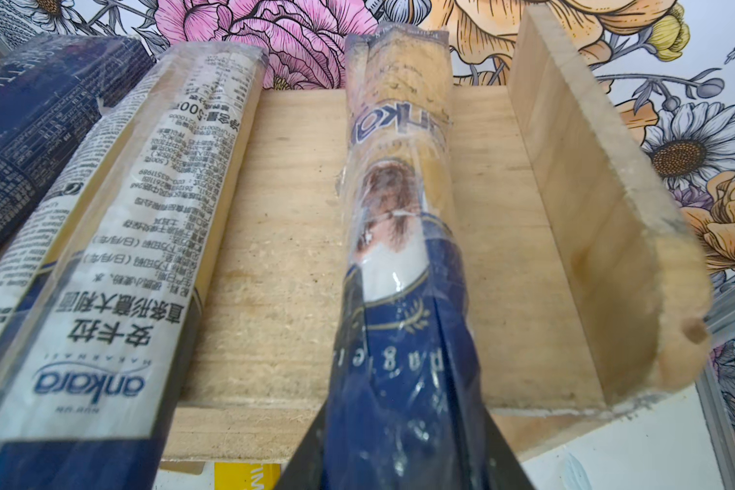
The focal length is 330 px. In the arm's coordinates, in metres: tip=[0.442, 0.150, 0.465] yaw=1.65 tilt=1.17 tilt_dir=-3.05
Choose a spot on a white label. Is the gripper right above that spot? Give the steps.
White label: at (87, 387)
Where the gripper would land: (399, 426)
Gap right in the image ~ -0.096 m
Gap up in the image ~ 0.007 m
Image right, in the arm's axes = (cos(yaw), sin(yaw)) = (cos(1.65), sin(1.65)) = (-0.079, 0.997)
Image up, in the arm's axes = (-sin(yaw), cos(yaw)) = (-0.997, -0.079)
Move = gap right * image right + gap up * image up = -0.096 * (-0.079, 0.997) + 0.007 * (-0.997, -0.079) = (0.001, -0.096) m
New position = tip + move = (0.442, 0.150) + (0.001, -0.096) = (0.443, 0.054) m
Length of the move = sqrt(0.001**2 + (-0.096)**2) = 0.096 m
Lined up (within 0.02 m)? 0.096 >= 0.02, so no
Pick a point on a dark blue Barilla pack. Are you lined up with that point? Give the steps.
Dark blue Barilla pack: at (19, 117)
Where the gripper would land: (399, 426)
Gap right in the image ~ -0.205 m
Gap up in the image ~ 0.134 m
Image right, in the arm's axes = (cos(yaw), sin(yaw)) = (cos(1.65), sin(1.65)) = (-0.079, 0.997)
Image up, in the arm's axes = (-sin(yaw), cos(yaw)) = (-0.997, -0.079)
Move = gap right * image right + gap up * image up = -0.205 * (-0.079, 0.997) + 0.134 * (-0.997, -0.079) = (-0.117, -0.215) m
New position = tip + move = (0.442, 0.150) + (-0.117, -0.215) = (0.325, -0.065) m
Length of the move = sqrt((-0.117)**2 + (-0.215)**2) = 0.245 m
Lined up (within 0.02 m)? 0.245 >= 0.02, so no
